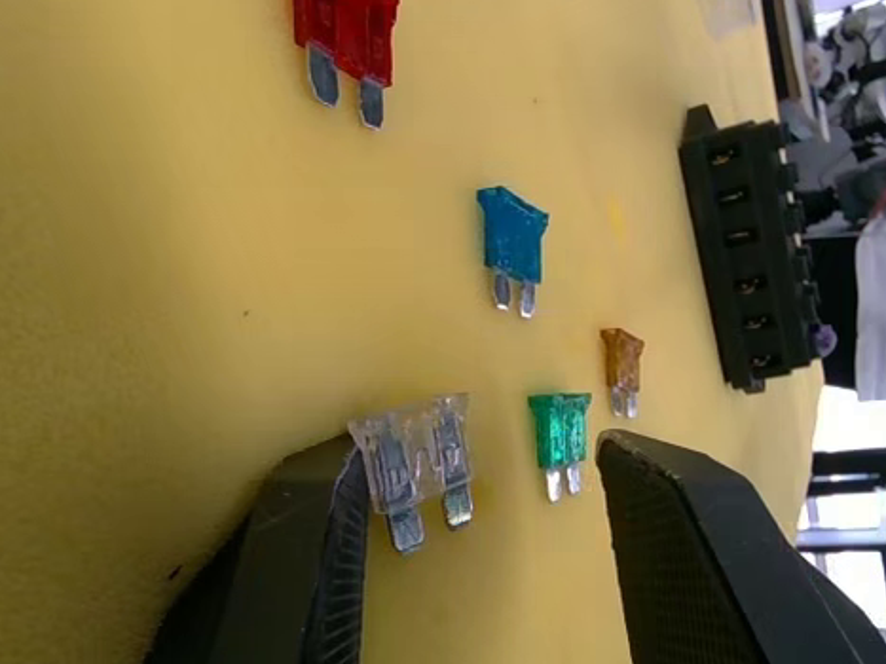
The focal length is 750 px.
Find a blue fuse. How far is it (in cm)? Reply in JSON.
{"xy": [516, 224], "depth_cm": 13.4}
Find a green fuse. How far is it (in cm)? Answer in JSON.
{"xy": [558, 414], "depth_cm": 13.6}
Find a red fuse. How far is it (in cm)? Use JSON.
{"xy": [344, 0], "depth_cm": 9.8}
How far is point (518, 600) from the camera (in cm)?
11.8
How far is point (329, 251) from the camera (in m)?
0.095
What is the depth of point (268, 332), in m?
0.084
